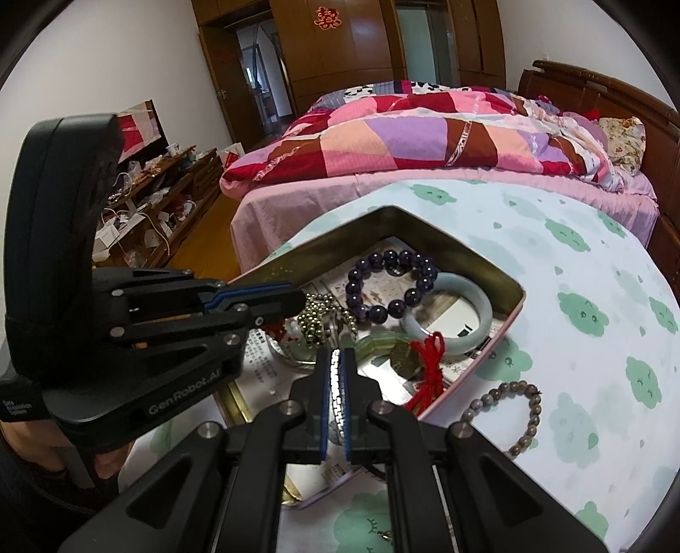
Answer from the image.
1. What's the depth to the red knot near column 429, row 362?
About 136 millimetres.
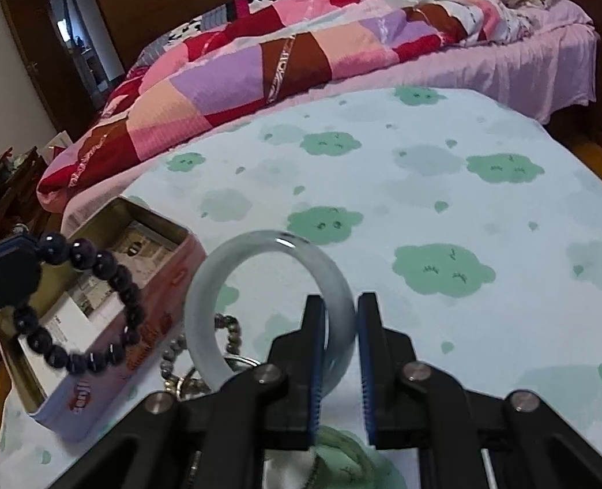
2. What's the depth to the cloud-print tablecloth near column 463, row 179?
About 270 millimetres.
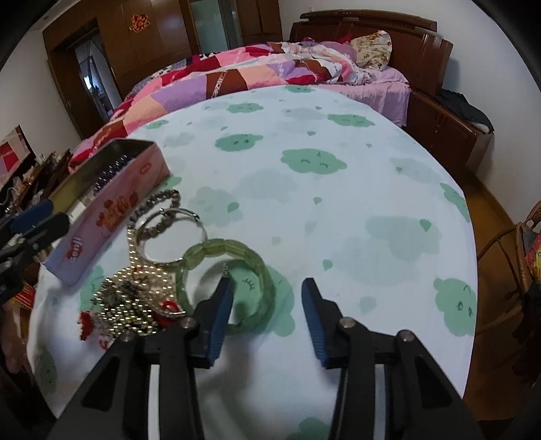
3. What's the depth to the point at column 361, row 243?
About 142 millimetres.
